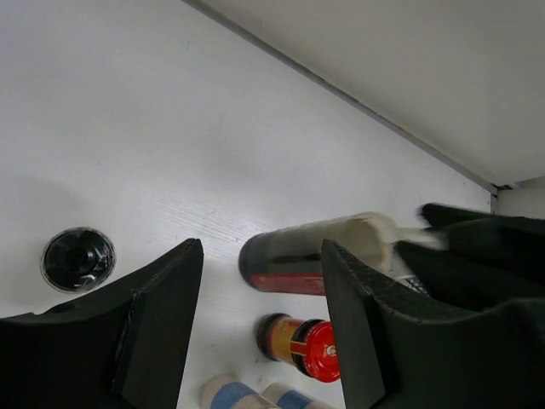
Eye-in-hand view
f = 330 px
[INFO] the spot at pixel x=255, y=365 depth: 46.7 cm
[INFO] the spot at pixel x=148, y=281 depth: 9.3 cm
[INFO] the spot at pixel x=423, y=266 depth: 18.3 cm
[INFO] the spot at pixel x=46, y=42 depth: 41.4 cm
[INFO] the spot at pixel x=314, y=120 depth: 60.5 cm
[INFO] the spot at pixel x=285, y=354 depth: 40.4 cm
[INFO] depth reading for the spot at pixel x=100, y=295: 8.5 cm
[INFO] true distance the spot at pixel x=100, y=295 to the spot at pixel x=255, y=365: 43.0 cm
